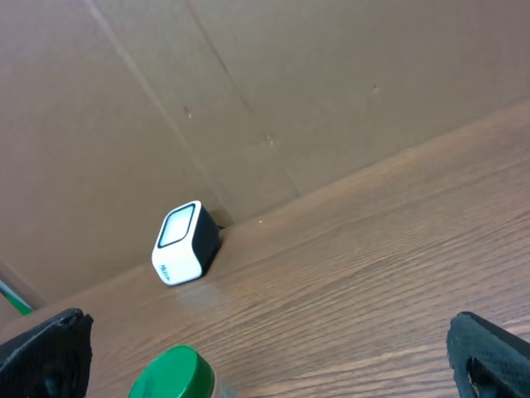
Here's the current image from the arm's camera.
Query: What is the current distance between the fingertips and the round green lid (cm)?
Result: 21.9
